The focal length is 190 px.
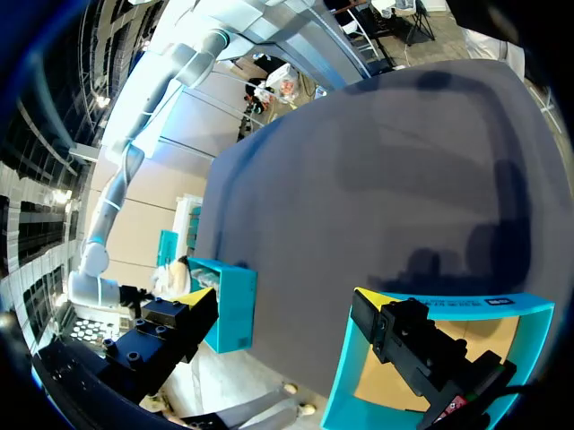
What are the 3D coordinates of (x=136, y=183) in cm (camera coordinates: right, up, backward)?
(-173.3, 42.5, -168.6)

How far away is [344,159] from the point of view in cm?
48.0

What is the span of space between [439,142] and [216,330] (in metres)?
0.964

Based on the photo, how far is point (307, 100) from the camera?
186.9cm

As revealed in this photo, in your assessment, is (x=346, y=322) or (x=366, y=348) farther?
(x=346, y=322)

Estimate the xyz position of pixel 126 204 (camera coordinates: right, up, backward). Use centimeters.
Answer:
(-185.9, 17.4, -163.2)

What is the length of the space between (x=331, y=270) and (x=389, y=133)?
38.0 cm

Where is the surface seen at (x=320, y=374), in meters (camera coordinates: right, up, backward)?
(0.095, -0.415, -0.377)

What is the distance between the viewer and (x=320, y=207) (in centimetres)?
50.8

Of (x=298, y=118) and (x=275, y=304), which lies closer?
(x=275, y=304)

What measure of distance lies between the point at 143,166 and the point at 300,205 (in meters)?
2.130

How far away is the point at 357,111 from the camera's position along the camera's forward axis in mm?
473

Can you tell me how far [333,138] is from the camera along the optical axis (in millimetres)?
522

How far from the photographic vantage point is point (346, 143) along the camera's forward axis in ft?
1.591

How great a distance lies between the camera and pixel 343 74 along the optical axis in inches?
28.02

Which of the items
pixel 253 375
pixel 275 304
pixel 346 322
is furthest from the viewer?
pixel 253 375

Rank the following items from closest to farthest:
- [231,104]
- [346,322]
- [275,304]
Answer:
[346,322] → [275,304] → [231,104]

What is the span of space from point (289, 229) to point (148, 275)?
235.1cm

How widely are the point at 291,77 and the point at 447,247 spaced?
2492mm

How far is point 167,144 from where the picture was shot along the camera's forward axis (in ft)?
6.075

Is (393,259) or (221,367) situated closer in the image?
(393,259)

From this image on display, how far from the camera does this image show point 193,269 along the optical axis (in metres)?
0.795

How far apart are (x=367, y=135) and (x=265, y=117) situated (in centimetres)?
236.6
